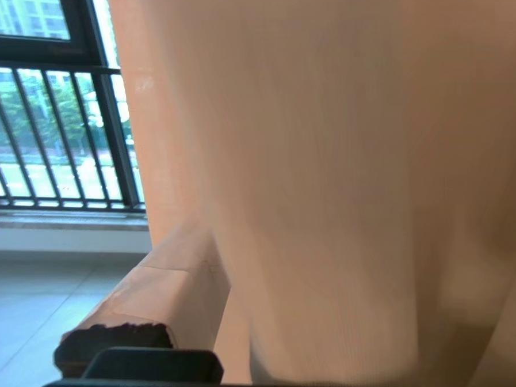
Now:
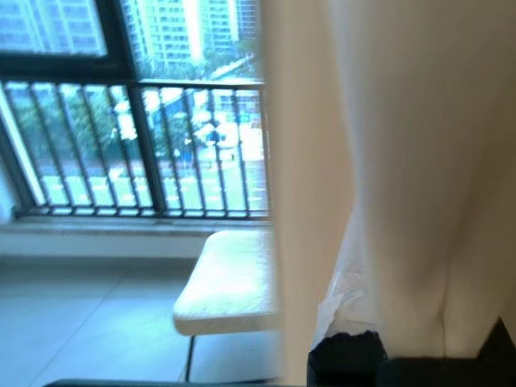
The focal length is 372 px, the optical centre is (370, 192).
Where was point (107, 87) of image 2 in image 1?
[71, 73]
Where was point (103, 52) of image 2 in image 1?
[67, 36]
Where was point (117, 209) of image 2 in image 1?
[84, 202]
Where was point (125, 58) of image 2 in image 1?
[90, 43]
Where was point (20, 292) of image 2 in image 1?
out of view
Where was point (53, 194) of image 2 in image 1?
[13, 185]
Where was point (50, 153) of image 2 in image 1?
[9, 141]
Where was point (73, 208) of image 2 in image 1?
[36, 200]
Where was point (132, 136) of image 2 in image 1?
[99, 124]
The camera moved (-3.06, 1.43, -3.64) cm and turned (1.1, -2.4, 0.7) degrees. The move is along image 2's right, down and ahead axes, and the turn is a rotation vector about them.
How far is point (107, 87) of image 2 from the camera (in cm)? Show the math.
In image 1: (71, 73)
Lens distortion: too large to triangulate
Depth by eye ≈ 183.0 cm
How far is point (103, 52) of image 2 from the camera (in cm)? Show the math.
In image 1: (67, 36)
Lens distortion: too large to triangulate
Depth by eye ≈ 175.2 cm
